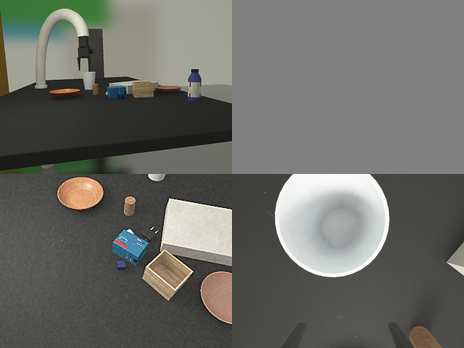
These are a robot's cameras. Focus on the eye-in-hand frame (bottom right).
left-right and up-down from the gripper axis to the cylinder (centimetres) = right by 11.5, down by 8.6
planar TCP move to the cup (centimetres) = left by 2.3, up by 8.9
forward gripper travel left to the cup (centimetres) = 12.6
